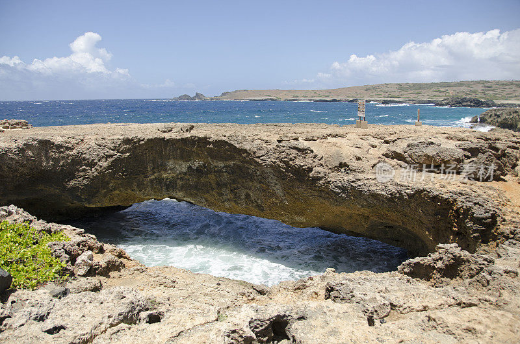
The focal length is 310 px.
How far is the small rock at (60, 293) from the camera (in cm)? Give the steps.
Edges: (51, 295), (68, 289)
Actual span ≈ 26.8 cm
Span in the image = √((68 − 51)² + (295 − 289)²) = 18 px
Distance = focal length × actual span ÷ span in the image = 310 × 26.8 ÷ 18 = 461.6 cm
